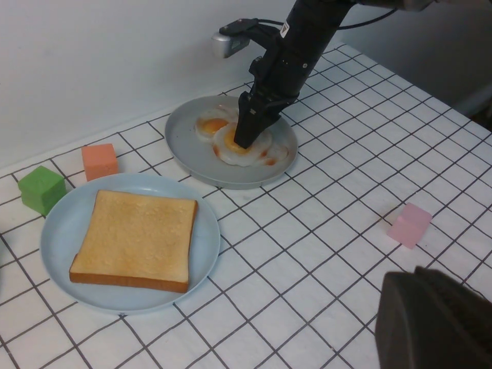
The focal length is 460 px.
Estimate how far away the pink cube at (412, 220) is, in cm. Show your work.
Actual span ≈ 4.9 cm
Opposite edges: (399, 242), (420, 208)
Span in pixels = √((420 - 399)² + (242 - 208)²) = 40 px
Depth = focal length · actual span / span in pixels = 460 · 4.9 / 40 = 56.4 cm
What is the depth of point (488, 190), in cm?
67.5
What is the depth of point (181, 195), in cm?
56.8
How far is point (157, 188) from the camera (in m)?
0.569
